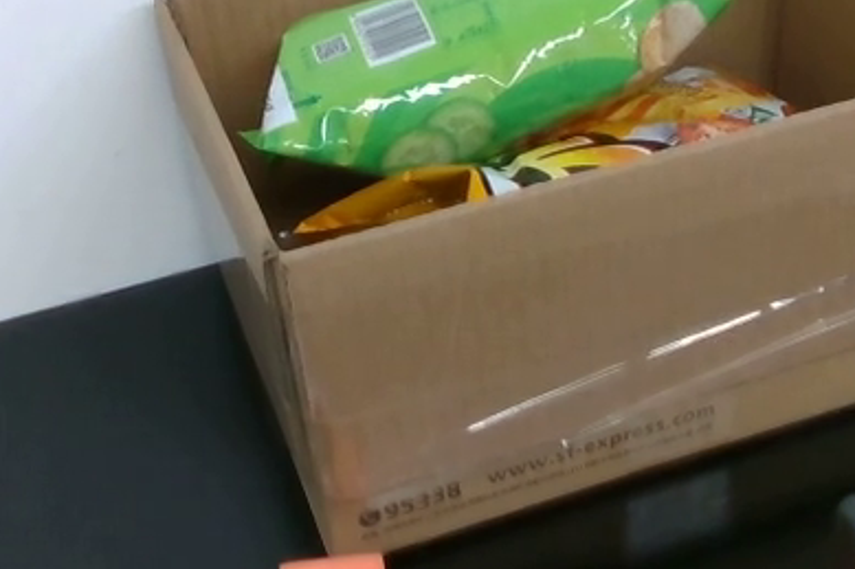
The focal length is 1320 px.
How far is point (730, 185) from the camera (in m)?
0.457
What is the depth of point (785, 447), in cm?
54.7
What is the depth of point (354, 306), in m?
0.431
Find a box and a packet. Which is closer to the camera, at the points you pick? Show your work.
Box: at (469, 363), depth ~ 46.2 cm
Packet: at (445, 71), depth ~ 53.5 cm
Compare the depths: 46.2 < 53.5
Answer: box
